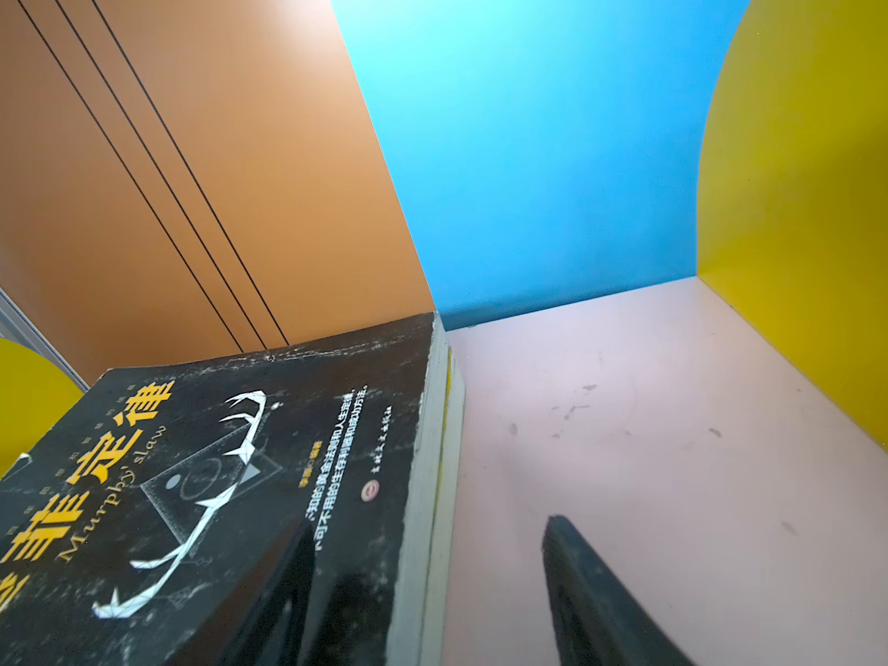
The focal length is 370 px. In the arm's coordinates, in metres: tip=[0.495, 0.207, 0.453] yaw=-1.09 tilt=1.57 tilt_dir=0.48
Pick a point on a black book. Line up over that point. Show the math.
Black book: at (124, 528)
Spot straight below the gripper: (473, 633)
Gap right in the picture ≈ -0.123 m
Gap up in the picture ≈ 0.035 m
Picture right, in the arm's axes = (cos(yaw), sin(yaw)) = (cos(-1.09), sin(-1.09)) = (0.462, -0.887)
Picture up, in the arm's axes = (-sin(yaw), cos(yaw)) = (0.887, 0.462)
Move = gap right * picture right + gap up * picture up = -0.123 * (0.462, -0.887) + 0.035 * (0.887, 0.462) = (-0.026, 0.125) m
New position = tip + move = (0.495, 0.207) + (-0.026, 0.125) = (0.469, 0.332) m
Distance to move = sqrt((-0.026)^2 + 0.125^2) = 0.128 m
Lined up before the move (within 0.02 m)? 0.128 >= 0.02, so no
